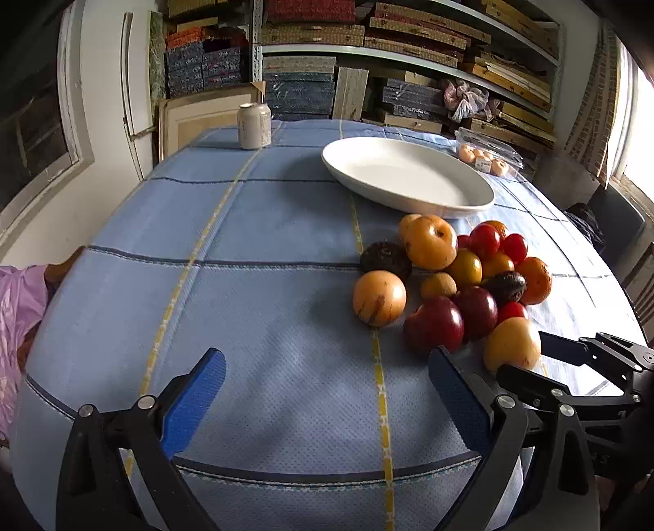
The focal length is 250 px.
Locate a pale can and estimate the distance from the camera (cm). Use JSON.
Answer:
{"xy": [254, 124], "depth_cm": 38.2}

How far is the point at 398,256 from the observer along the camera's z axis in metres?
0.20

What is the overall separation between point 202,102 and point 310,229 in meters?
1.35

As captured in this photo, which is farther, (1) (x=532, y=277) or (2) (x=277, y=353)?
(1) (x=532, y=277)

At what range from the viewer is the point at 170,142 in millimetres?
1096

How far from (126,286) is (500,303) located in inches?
12.92

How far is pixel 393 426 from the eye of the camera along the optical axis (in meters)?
0.13

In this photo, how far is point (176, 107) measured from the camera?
3.239ft

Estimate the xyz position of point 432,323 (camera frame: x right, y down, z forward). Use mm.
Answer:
(64, 28, 143)

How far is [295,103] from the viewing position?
1.14 m

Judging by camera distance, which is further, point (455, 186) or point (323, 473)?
point (455, 186)

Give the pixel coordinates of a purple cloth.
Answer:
[21, 311]

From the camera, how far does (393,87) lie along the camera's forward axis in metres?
1.05

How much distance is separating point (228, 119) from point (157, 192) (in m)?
1.11

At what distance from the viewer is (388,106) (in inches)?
45.03

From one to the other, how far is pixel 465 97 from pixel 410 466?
1565 mm

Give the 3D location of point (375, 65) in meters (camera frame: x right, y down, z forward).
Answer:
(0.269, -1.211, 1.038)

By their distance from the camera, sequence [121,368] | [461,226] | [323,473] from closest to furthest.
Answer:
1. [323,473]
2. [121,368]
3. [461,226]

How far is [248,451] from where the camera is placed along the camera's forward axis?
0.366 feet
